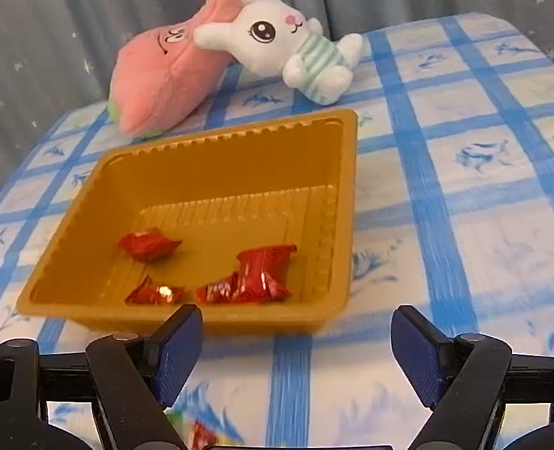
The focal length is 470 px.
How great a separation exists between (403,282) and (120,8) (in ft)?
2.283

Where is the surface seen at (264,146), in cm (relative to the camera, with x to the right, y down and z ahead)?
(-1.2, -7.1, 43.5)

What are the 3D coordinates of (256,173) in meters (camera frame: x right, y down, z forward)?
(-0.020, -0.048, 0.453)

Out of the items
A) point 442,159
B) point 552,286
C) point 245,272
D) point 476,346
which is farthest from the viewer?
point 442,159

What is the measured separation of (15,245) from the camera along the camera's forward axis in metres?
0.537

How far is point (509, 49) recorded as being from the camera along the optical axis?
1.820 feet

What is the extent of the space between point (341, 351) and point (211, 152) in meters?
0.229

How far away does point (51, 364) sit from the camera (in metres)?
0.084

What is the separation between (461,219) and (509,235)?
4.3cm

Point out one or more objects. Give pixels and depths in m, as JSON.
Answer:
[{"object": "orange plastic tray", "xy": [228, 139], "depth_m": 0.439}, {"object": "pink star plush", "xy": [163, 76], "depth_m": 0.559}, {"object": "white rabbit plush", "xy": [286, 44], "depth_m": 0.517}]

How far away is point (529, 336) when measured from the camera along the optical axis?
27.7cm

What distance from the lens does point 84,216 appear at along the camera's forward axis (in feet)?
1.422

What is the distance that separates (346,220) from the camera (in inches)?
12.44

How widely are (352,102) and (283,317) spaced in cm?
35.5

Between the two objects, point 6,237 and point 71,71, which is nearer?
point 6,237

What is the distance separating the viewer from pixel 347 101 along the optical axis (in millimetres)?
561

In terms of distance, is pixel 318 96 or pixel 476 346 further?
pixel 318 96

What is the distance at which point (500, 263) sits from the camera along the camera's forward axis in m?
0.327
